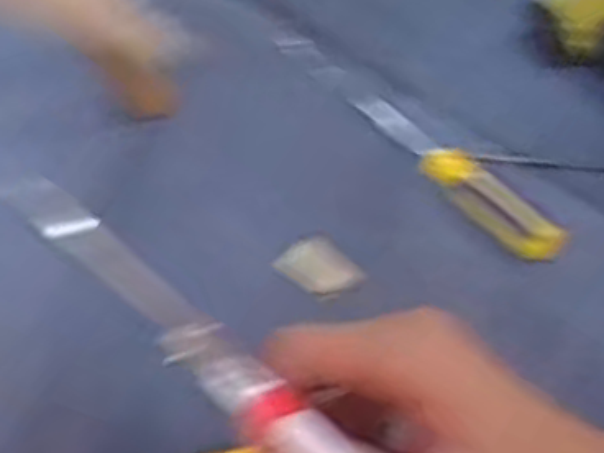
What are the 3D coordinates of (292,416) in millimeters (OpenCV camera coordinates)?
(-3, 59, 345)

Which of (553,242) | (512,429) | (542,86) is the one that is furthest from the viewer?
(542,86)

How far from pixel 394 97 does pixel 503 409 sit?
1.647 ft

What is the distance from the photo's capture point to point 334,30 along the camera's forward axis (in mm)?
910

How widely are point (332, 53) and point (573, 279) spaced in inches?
11.05

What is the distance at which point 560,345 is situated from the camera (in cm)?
75.2

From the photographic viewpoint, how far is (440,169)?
30.78 inches

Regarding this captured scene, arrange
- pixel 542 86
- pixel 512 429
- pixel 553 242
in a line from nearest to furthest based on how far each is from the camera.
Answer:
1. pixel 512 429
2. pixel 553 242
3. pixel 542 86

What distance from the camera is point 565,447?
0.388 meters

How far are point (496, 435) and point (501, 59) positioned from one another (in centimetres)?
49.7

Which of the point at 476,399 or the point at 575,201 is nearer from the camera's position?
the point at 476,399

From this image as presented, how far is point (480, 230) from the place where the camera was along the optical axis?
75.1 centimetres

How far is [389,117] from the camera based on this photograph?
0.845 m

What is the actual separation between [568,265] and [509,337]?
0.218 feet

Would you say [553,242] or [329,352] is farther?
[553,242]

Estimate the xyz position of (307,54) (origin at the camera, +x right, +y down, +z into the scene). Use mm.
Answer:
(5, -139, 898)

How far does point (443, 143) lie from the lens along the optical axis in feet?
2.695

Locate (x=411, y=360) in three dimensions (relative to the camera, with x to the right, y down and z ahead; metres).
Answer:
(0.038, 0.047, 0.385)

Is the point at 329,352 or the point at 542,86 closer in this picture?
the point at 329,352

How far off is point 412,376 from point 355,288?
1.273 feet

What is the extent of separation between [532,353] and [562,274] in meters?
0.059

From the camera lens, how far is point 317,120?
2.760 ft

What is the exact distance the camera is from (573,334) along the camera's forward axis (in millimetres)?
751
